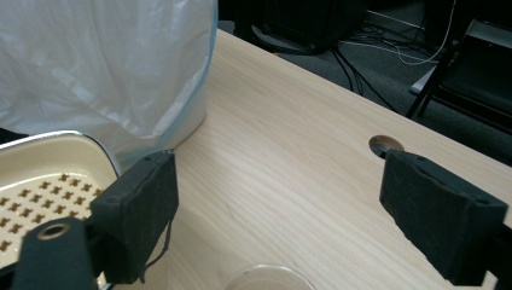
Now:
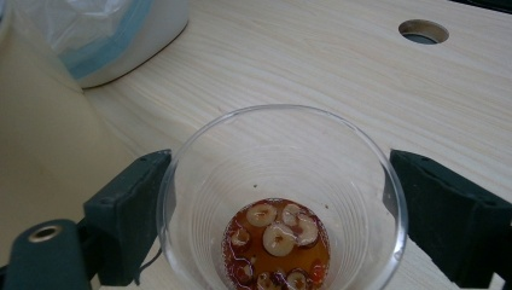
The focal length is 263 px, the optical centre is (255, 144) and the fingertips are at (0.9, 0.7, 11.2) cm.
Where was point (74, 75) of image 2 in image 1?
[119, 166]
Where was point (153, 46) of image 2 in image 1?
[179, 139]
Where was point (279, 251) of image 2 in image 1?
out of view
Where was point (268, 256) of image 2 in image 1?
out of view
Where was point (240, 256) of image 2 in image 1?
out of view
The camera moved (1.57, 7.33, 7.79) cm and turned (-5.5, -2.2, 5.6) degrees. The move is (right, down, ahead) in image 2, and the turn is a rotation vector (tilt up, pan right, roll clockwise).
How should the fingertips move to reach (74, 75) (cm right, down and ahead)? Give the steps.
Match in image 1: (119, 166)
Lens distortion: small
Without the rotation = (119, 166) rotated by (5.5, 2.2, -5.6) degrees = (134, 153)
Disparity in y = 153 - 75 = 78 px
Pixels from centre = 153 - 144 = 9 px
Depth = (focal length · move down - pixels from centre · move ahead) / disparity = (263 · 7.33 - 9 · 7.79) / 78 = (1927.79 - 70.11) / 78 = 1857.68 / 78 = 23.8 cm
Right of the camera ≈ -16.6 cm
Down from the camera ≈ -6.3 cm
Offset = (right, down, depth) - fingertips = (-16.6, -6.3, 23.8) - (0.9, 0.7, 11.2) = (-17.5, -7.0, 12.6) cm
Between the fingers? no
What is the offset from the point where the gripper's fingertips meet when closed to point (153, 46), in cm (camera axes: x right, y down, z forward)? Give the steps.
Match in image 1: (179, 139)
Lens distortion: small
Without the rotation = (179, 139) rotated by (5.5, 2.2, -5.6) degrees = (188, 121)
Disparity in y = 121 - 46 = 75 px
Pixels from centre = 121 - 144 = -23 px
Depth = (focal length · move down - pixels from centre · move ahead) / disparity = (263 · 7.33 - (-23) · 7.79) / 75 = (1927.79 - (-179.17)) / 75 = 2106.96 / 75 = 28.1 cm
Right of the camera = (x - centre x) · depth / focal length = (153 - 255) · 28.1 / 263 = -10.9 cm
Down from the camera = (y - centre y) · depth / focal length = (46 - 144) · 28.1 / 263 = -10.5 cm
Offset = (right, down, depth) - fingertips = (-10.9, -10.5, 28.1) - (0.9, 0.7, 11.2) = (-11.8, -11.2, 16.9) cm
Between the fingers? no
